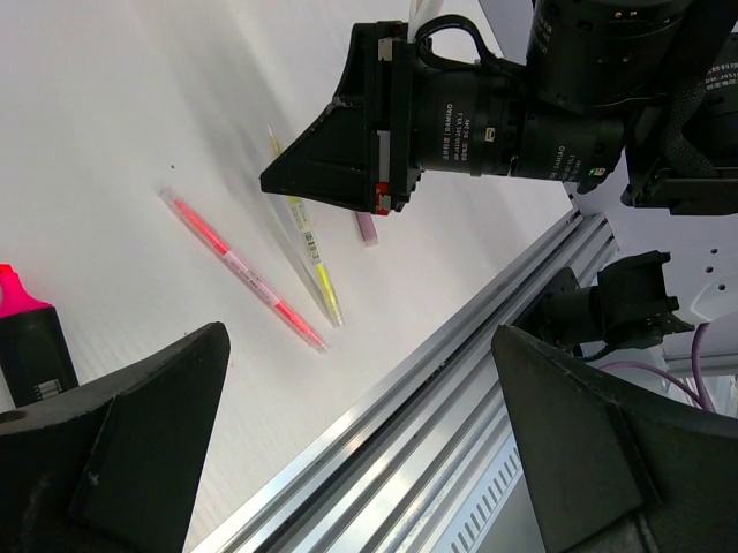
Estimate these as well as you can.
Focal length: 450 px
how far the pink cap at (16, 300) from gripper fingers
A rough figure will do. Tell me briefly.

181 mm in a straight line.

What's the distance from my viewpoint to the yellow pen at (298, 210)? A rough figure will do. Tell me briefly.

Roughly 348 mm from the viewpoint.

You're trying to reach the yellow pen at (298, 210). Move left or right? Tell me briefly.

Left, no doubt.

